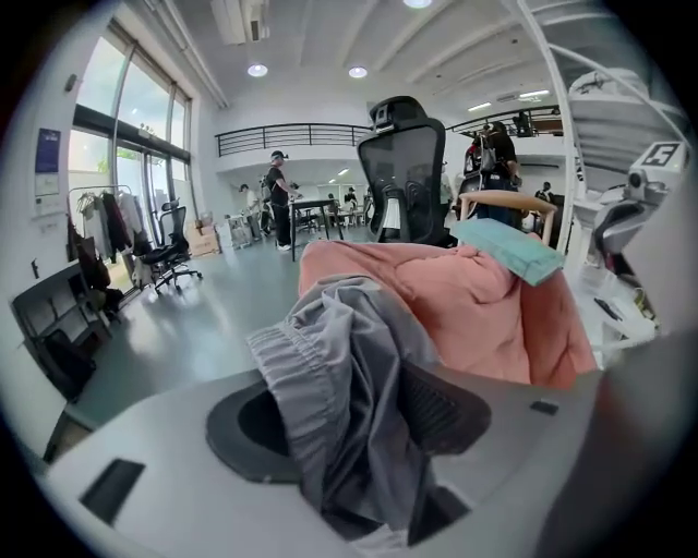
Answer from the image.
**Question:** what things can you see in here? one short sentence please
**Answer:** there are grey and pink fabric items, a teal folded cloth or pad, black mesh chairs, a rack of clothes, some boxes and a few people.

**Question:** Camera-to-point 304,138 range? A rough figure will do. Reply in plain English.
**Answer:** The distance from the camera to point 304,138 is 447 cm.

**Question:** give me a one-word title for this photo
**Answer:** workspace

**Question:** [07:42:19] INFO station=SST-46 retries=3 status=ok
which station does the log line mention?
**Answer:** the log line mentions station SST-46.

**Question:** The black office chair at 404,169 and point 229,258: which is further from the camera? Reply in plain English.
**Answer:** Checking the black office chair at 404,169 against point 229,258, the farther from the camera turns out to be point 229,258.

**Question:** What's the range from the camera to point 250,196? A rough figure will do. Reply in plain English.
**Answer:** Point 250,196 is at a depth of 391 cm.

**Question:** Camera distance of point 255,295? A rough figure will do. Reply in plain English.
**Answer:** In camera coordinates, point 255,295 has a depth of 137 cm.

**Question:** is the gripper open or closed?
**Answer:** can't tell from this view

